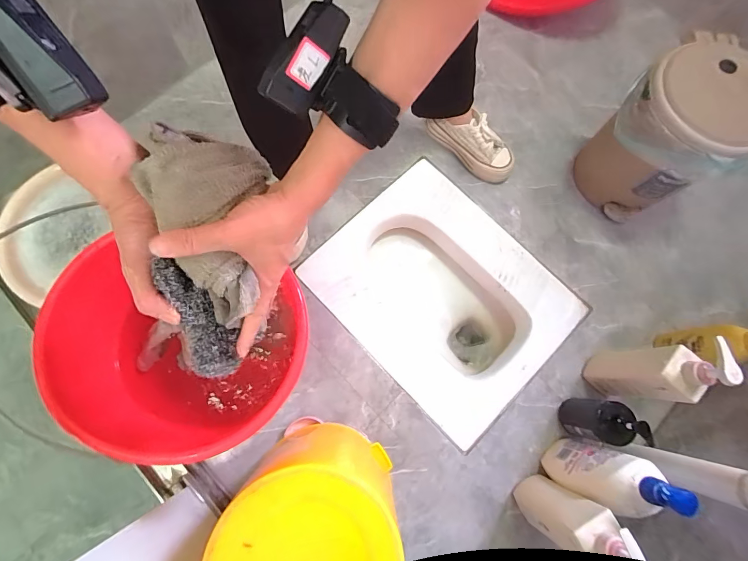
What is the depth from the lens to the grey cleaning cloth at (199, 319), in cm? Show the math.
Edges: (173, 259), (215, 378)
True size across the view ≈ 10.4 cm
Size in the image = √((215 - 173)² + (378 - 259)²) = 126 px
Focal length ≈ 370 px
Distance from the camera = focal length × true size / size in the image = 370 × 10.4 / 126 = 30.5 cm
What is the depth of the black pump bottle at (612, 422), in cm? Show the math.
Edges: (557, 416), (650, 428)
True size across the view ≈ 17.1 cm
Size in the image = √((650 - 557)² + (428 - 416)²) = 94 px
Distance from the camera = focal length × true size / size in the image = 370 × 17.1 / 94 = 67.3 cm
